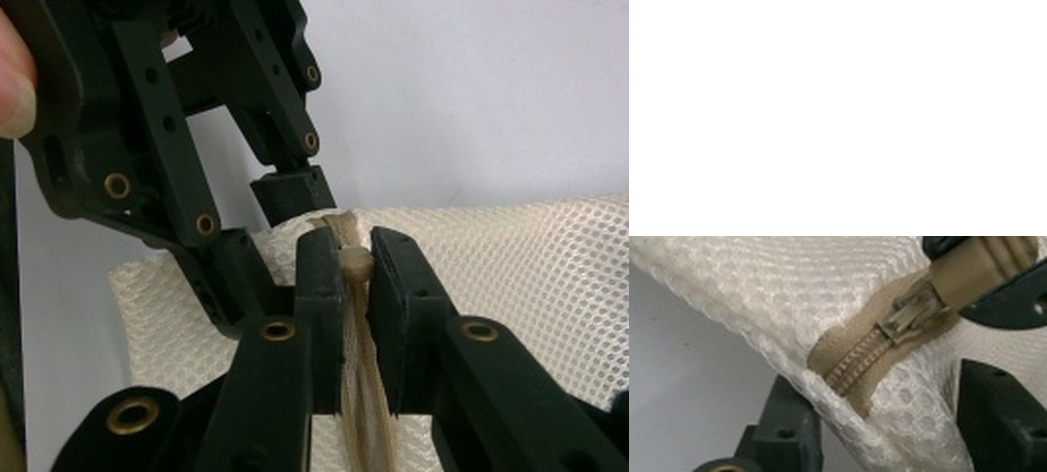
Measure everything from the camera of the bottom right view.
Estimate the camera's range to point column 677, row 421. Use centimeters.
12.4
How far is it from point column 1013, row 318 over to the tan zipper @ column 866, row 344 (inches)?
1.0
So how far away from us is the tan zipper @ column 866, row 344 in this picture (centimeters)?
8.1
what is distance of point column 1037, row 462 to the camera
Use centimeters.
6.3
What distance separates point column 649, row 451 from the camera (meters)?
0.118
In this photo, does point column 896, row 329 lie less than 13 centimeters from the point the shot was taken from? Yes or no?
yes
